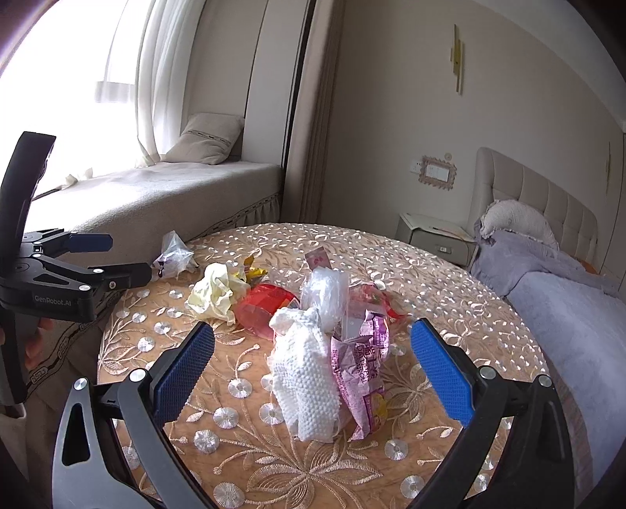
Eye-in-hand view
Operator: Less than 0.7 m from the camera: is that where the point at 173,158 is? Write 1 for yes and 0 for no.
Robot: 0
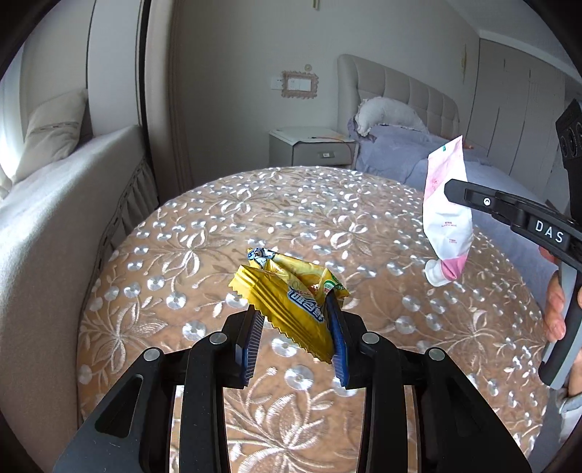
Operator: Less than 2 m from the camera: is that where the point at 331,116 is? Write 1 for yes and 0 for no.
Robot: 1
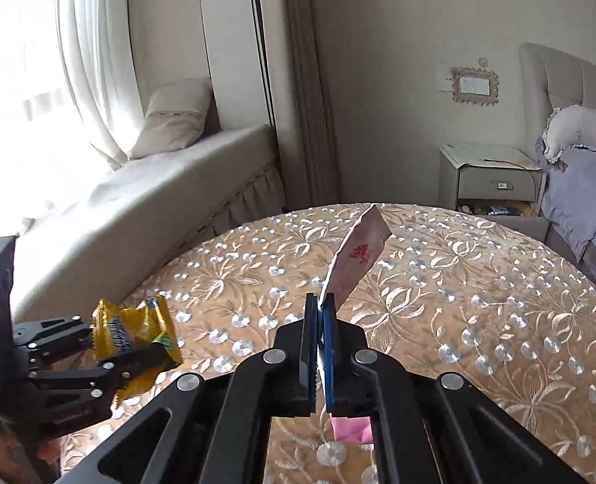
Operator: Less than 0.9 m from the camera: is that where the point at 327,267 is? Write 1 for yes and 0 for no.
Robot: 1
